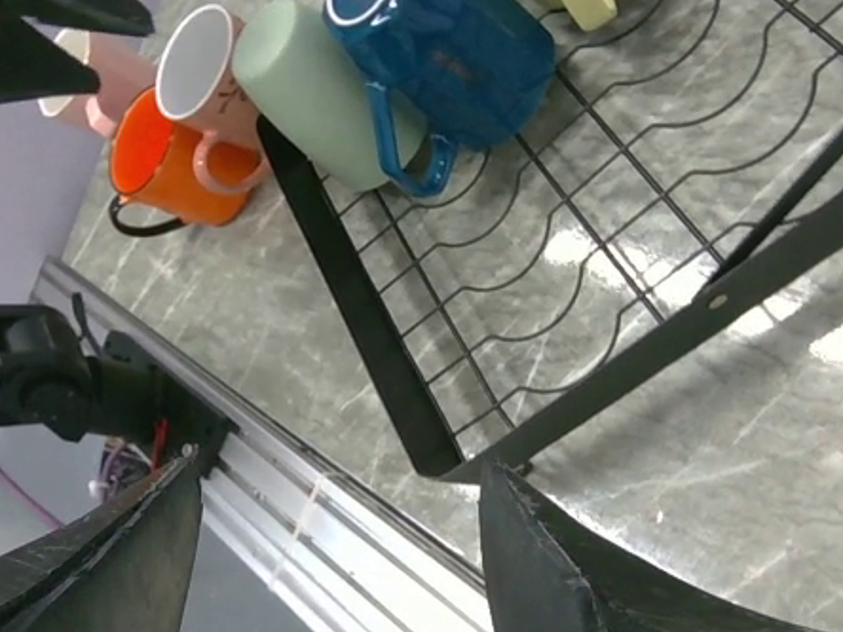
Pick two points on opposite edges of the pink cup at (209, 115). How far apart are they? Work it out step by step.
Actual size ≈ 12.2 cm
Opposite edges: (192, 13), (223, 192)
Size in the image = √((223 - 192)² + (192 - 13)²) = 182 px
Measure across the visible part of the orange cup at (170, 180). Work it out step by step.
Actual size ≈ 11.1 cm
Opposite edges: (113, 145), (233, 219)
Size in the image = √((233 - 113)² + (219 - 145)²) = 141 px
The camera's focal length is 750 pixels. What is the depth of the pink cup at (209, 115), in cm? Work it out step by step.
Distance from the camera = focal length · actual size / size in the image = 750 · 12.2 / 182 = 50.3 cm
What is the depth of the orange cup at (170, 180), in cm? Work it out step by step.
Distance from the camera = focal length · actual size / size in the image = 750 · 11.1 / 141 = 59.0 cm
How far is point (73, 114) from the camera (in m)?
0.610
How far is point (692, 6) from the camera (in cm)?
38.6
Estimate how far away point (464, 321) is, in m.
0.442
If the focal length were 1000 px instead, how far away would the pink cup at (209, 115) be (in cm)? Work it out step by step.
Distance from the camera = focal length · actual size / size in the image = 1000 · 12.2 / 182 = 67.0 cm
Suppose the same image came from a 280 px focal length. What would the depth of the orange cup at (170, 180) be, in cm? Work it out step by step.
Distance from the camera = focal length · actual size / size in the image = 280 · 11.1 / 141 = 22.0 cm
